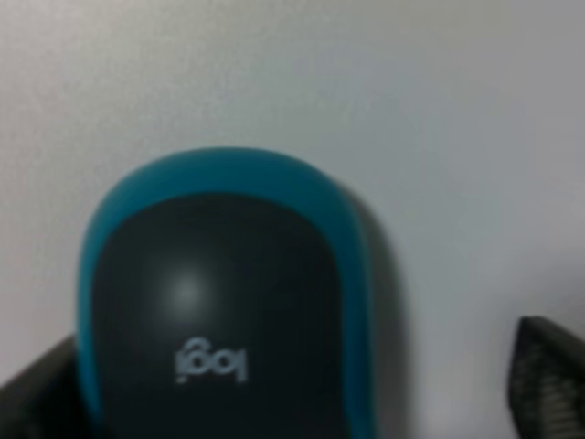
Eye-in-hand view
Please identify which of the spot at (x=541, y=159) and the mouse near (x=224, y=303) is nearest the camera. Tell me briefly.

The mouse near (x=224, y=303) is closest.

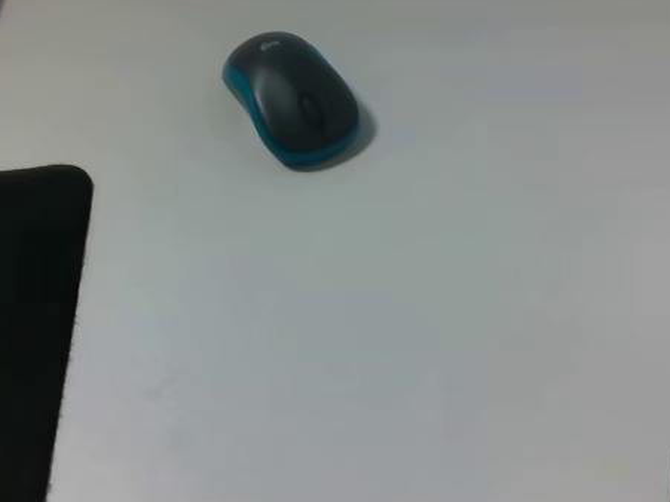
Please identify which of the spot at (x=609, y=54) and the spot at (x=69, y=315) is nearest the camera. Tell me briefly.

The spot at (x=69, y=315) is closest.

